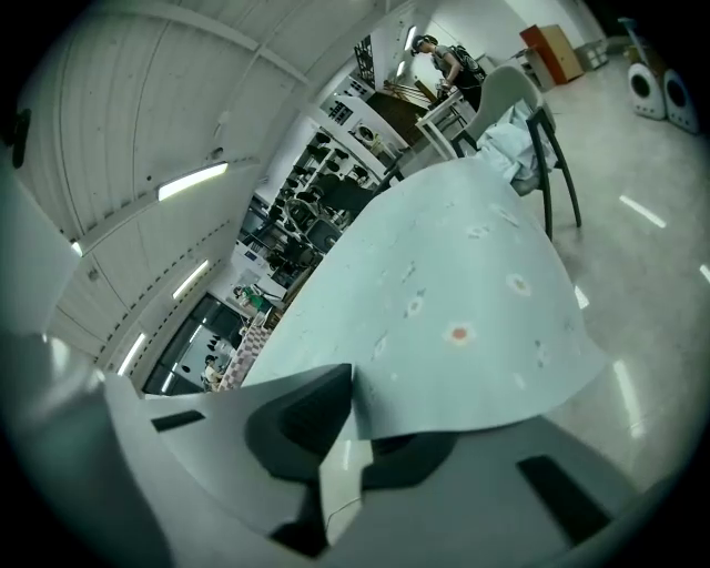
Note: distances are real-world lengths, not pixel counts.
<question>Quick check: how far is the spot at column 259, row 305 from the spot at column 282, row 291? Roughly is fine.</question>
<answer>About 2.0 m.</answer>
<question>What is the depth value of the spot at column 210, row 192? Roughly is fine.</question>
<answer>About 2.3 m.</answer>
<question>The spot at column 234, row 304 or the spot at column 259, row 305, farther from camera?</question>
<answer>The spot at column 234, row 304.</answer>
<question>How far does the camera sit from the spot at column 379, row 152? Roughly is fine.</question>
<answer>About 4.2 m.</answer>
<question>How far away from the viewer does the spot at column 297, row 183 sit? Roughly is fine.</question>
<answer>About 2.8 m.</answer>
<question>Taking the spot at column 249, row 178 as the reference, how far behind it is the spot at column 282, row 291 in depth? Roughly is fine.</question>
<answer>About 2.5 m.</answer>
